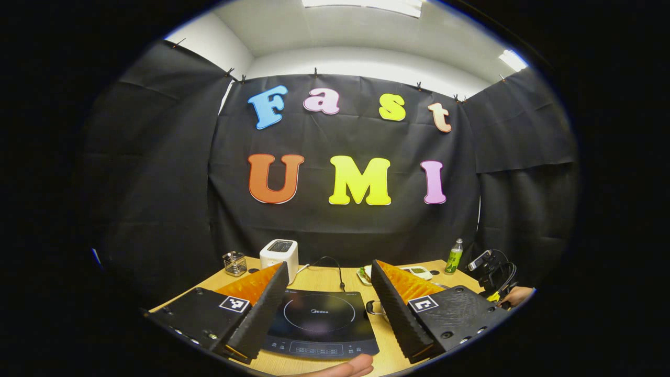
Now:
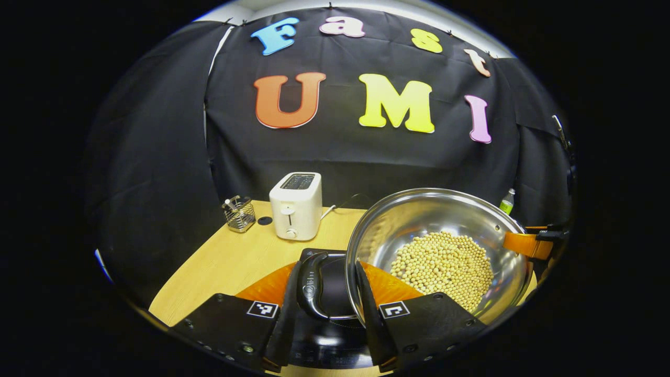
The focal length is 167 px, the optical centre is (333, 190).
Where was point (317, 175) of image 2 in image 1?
[294, 242]
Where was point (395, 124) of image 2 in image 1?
[358, 201]
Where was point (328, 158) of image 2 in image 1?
[304, 229]
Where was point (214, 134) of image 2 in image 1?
[214, 198]
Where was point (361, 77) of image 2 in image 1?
[332, 160]
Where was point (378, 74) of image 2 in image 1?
[346, 155]
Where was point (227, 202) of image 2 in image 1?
[228, 254]
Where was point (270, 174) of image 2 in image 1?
[259, 239]
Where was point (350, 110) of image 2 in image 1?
[322, 190]
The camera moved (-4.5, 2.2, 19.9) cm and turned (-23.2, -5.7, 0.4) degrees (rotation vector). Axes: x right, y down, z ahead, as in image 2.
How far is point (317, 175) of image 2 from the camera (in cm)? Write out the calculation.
Match in image 1: (294, 242)
Lens distortion: too large to triangulate
Estimated depth ~ 53.5 cm
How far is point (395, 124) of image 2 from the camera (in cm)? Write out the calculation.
Match in image 1: (358, 201)
Lens distortion: too large to triangulate
Estimated depth ~ 60.9 cm
